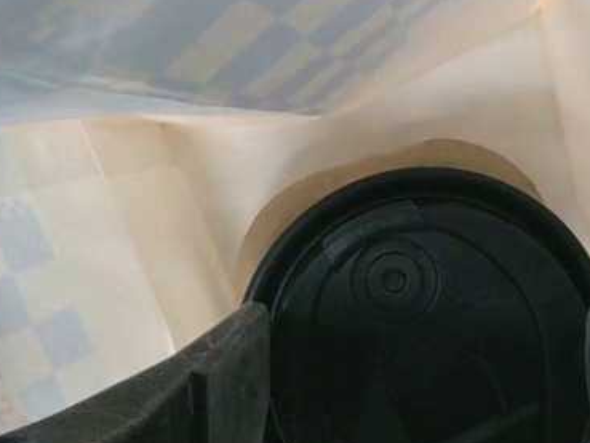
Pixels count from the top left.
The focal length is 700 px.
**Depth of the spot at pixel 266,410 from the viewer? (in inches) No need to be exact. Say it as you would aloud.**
Five inches

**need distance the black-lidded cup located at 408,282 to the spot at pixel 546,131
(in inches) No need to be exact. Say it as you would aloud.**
Five inches

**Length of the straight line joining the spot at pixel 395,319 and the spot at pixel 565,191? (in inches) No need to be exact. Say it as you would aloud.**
Five inches

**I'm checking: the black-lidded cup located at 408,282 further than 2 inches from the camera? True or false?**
True

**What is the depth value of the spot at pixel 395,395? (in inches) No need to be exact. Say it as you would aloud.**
Six inches

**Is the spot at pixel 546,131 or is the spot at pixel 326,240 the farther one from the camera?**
The spot at pixel 546,131

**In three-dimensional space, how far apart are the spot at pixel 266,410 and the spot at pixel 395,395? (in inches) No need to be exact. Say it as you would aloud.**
One inch

